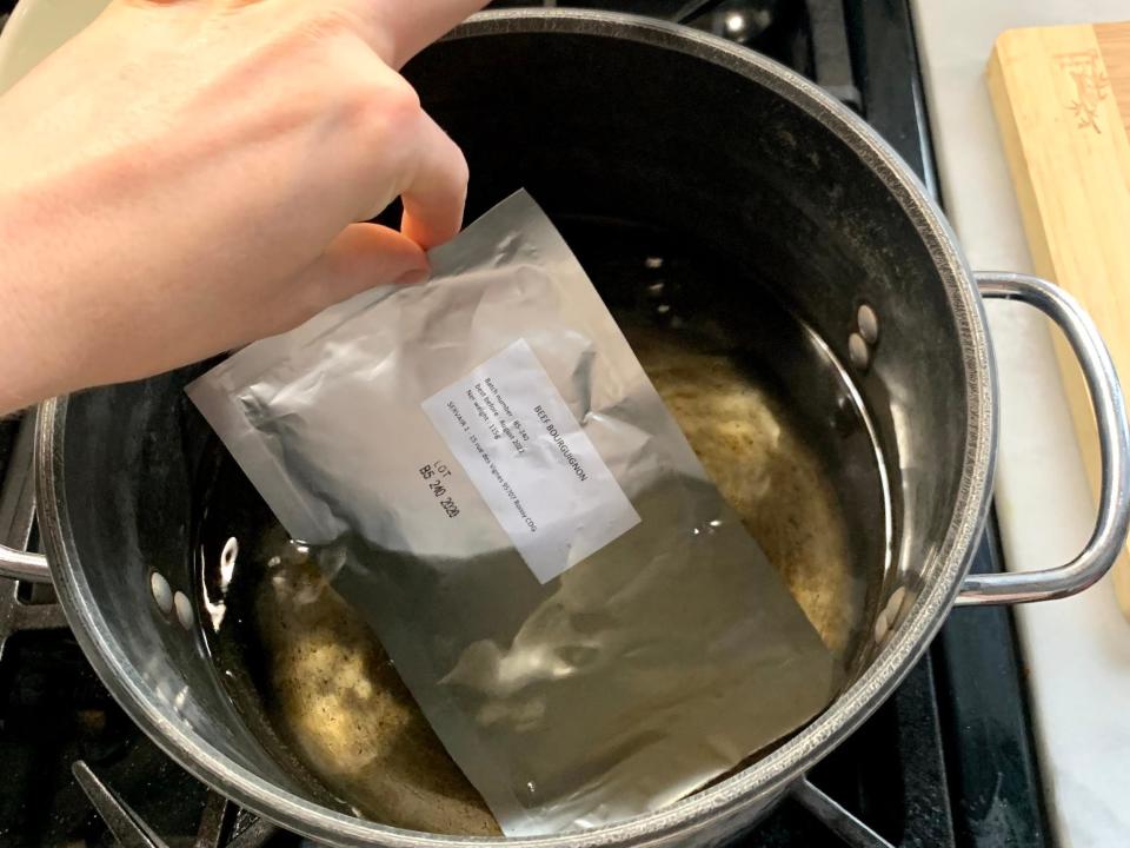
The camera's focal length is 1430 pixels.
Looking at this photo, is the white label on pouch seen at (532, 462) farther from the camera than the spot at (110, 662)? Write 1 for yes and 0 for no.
1
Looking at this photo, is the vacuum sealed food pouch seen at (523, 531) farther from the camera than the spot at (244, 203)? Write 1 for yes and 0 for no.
1
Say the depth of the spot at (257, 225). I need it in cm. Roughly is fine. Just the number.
31
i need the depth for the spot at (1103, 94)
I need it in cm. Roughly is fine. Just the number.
47
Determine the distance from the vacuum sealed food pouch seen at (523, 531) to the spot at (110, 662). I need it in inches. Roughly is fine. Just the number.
6
